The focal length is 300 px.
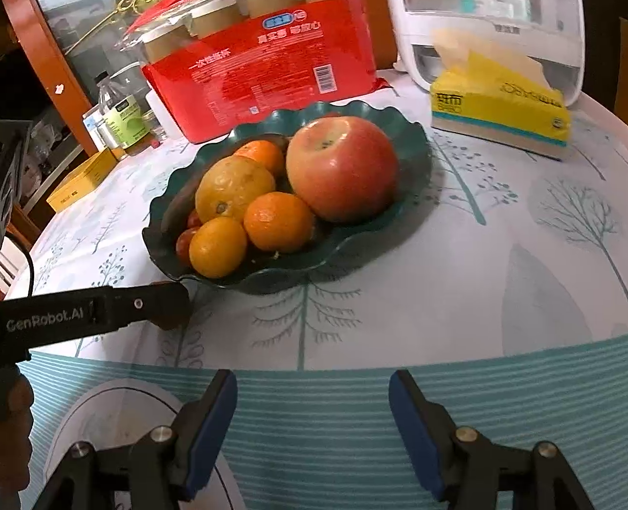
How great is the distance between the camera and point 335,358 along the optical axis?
0.460 feet

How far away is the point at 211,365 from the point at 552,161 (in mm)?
319

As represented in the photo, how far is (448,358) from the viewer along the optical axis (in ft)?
0.408

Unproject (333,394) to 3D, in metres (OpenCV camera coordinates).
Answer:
(0.009, 0.065, 0.128)

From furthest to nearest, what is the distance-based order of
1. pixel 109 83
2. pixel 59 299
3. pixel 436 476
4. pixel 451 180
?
pixel 109 83, pixel 451 180, pixel 59 299, pixel 436 476

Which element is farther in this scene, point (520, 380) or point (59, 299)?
point (520, 380)

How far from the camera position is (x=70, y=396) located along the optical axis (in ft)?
0.535

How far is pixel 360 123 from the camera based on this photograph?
161 mm

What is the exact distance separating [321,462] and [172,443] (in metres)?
0.072

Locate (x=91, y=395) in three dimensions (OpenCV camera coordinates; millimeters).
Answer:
(-169, 98, 159)

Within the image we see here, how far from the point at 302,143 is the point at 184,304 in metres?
0.120

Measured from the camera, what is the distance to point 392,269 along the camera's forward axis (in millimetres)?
167

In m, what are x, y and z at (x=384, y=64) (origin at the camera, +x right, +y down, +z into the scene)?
(0.126, -0.355, 0.458)

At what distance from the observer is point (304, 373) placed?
0.139 metres

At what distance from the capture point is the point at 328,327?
15.3 cm

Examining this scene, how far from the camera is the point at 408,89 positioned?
35.7 centimetres

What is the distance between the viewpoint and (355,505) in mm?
90

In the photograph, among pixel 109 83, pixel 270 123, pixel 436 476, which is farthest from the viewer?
pixel 109 83

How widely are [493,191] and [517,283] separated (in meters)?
0.083

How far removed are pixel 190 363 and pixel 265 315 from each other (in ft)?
0.179

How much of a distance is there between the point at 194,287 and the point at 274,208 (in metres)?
0.086

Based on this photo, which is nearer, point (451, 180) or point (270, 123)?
point (451, 180)

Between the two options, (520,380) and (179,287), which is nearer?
(520,380)
